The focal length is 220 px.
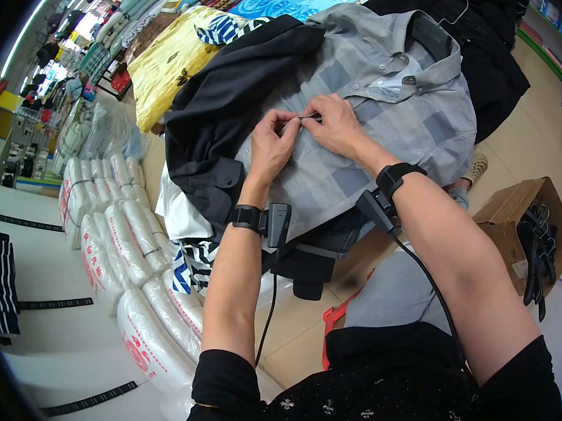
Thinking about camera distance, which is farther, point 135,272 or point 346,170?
point 135,272

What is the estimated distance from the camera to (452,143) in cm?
27.6

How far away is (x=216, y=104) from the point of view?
1.136 feet

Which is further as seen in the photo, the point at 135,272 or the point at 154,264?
the point at 154,264

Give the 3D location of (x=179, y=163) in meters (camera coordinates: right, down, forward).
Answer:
(-0.215, -0.098, 0.412)

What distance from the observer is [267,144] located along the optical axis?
0.350 metres

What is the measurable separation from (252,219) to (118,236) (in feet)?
3.759

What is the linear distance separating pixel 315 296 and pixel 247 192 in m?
0.369

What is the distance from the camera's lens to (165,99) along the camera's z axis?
1.643 ft

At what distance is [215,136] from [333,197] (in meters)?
0.263

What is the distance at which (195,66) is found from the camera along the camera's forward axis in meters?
0.477

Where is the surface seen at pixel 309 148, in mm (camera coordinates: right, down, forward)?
(50, -111, 373)

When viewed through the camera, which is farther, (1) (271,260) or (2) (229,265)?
(1) (271,260)

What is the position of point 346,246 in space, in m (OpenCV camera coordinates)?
(0.152, 0.084, 0.480)

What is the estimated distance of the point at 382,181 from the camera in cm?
25.3

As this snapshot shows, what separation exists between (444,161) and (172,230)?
60.5cm

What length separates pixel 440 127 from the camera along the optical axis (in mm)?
281

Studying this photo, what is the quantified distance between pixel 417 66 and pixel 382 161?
0.239 meters

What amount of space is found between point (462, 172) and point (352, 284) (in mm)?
831

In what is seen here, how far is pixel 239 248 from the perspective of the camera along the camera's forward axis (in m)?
0.307

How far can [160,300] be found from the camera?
98.1 cm

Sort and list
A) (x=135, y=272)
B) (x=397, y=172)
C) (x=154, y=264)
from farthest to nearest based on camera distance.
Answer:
(x=154, y=264), (x=135, y=272), (x=397, y=172)

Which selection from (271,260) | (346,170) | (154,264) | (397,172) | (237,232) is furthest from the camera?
(154,264)
